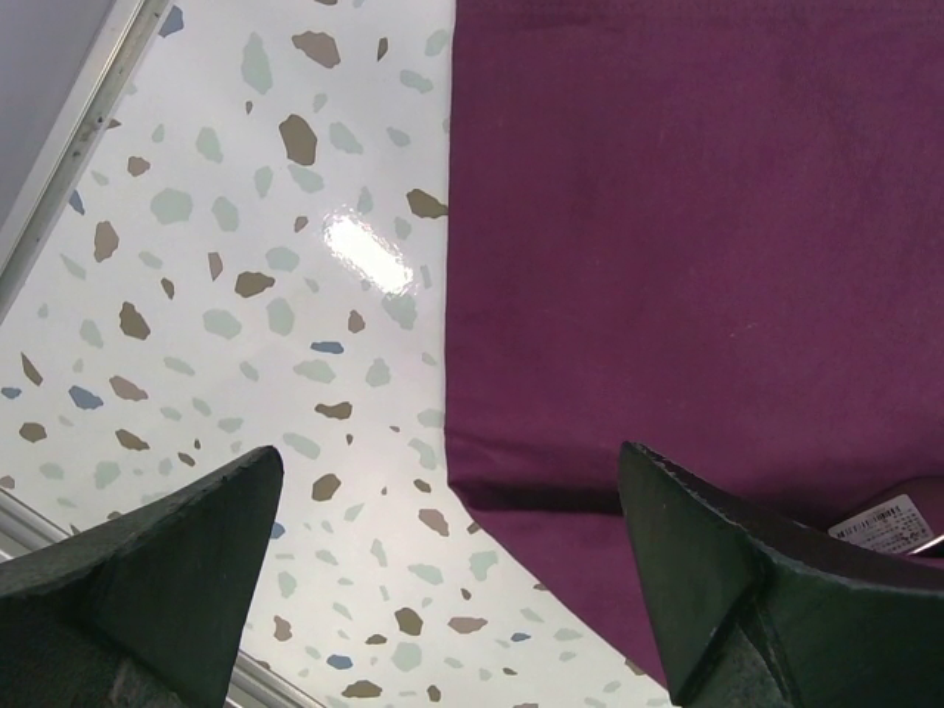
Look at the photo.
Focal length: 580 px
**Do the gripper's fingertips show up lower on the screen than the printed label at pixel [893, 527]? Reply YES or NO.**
NO

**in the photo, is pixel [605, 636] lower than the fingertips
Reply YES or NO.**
YES

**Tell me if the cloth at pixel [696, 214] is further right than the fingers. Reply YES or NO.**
YES

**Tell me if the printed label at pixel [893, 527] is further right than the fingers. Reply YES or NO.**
YES

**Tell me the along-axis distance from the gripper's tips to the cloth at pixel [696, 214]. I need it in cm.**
12.6 cm

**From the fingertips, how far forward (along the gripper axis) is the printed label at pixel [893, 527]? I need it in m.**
0.033 m

